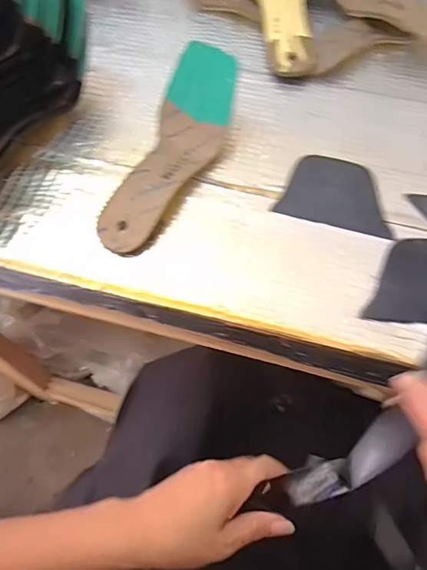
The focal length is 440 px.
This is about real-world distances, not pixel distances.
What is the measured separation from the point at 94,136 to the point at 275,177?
0.207 meters

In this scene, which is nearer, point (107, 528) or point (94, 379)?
point (107, 528)

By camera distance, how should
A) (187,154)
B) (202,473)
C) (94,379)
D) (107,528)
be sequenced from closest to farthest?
1. (107,528)
2. (202,473)
3. (187,154)
4. (94,379)

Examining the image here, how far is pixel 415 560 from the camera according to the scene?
36.6cm

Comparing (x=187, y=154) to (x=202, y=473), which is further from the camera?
(x=187, y=154)

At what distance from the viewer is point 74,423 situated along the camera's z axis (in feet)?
3.385

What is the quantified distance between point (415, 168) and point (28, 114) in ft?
1.364

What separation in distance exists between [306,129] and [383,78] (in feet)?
0.442

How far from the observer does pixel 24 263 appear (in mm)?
424

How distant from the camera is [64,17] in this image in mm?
468

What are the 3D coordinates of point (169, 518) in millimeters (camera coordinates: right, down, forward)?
(-33, 176, 332)

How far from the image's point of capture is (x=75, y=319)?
95.9 centimetres

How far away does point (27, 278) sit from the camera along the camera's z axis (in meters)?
0.429

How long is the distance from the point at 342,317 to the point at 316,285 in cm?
3.8

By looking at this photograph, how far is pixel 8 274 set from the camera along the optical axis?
42.9cm

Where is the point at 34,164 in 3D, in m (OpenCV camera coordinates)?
(-0.192, -0.130, 0.475)

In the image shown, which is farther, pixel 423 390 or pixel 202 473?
pixel 202 473

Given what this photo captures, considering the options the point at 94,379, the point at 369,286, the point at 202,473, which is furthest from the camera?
the point at 94,379

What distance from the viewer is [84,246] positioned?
42.5 cm

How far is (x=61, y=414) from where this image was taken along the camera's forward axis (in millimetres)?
1027

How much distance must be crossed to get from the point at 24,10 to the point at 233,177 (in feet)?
0.860

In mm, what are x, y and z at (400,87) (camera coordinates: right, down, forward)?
(219, -231, 519)

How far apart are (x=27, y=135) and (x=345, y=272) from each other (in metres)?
0.365
